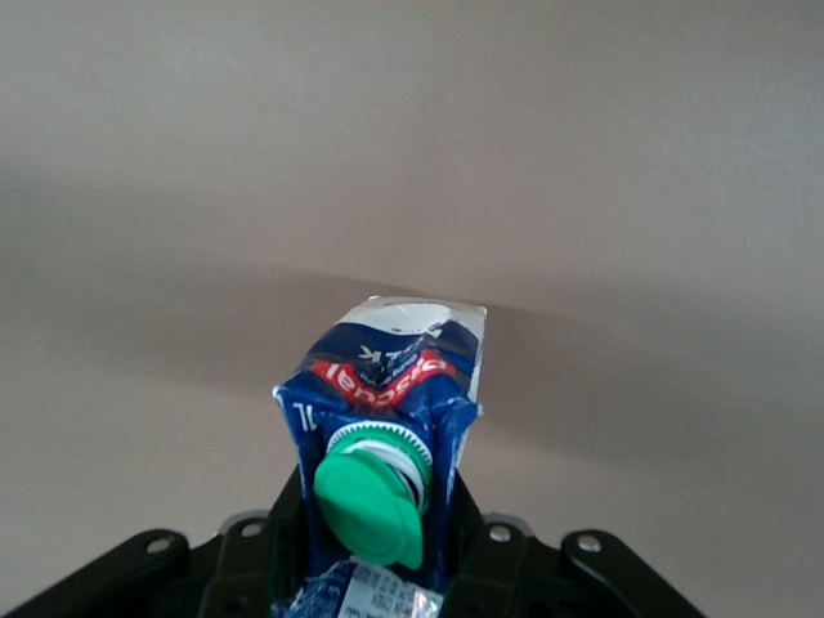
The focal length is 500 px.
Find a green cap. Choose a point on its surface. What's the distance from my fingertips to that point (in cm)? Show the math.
Where the fingertips would meet: pixel (382, 492), depth ≈ 16.4 cm
Green cap: pixel (370, 509), depth ≈ 13.4 cm
Ahead = object depth - fingertip depth = 13.4 - 16.4 = -3.0 cm
Right of the fingertips ≈ -0.1 cm
Down from the fingertips ≈ -0.6 cm
Total distance = sqrt(ahead^2 + right^2 + down^2) = sqrt((-3.0)^2 + (-0.1)^2 + (-0.6)^2) = 3.1 cm
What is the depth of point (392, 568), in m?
0.14
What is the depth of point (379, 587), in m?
0.14
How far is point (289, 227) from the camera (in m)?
0.36
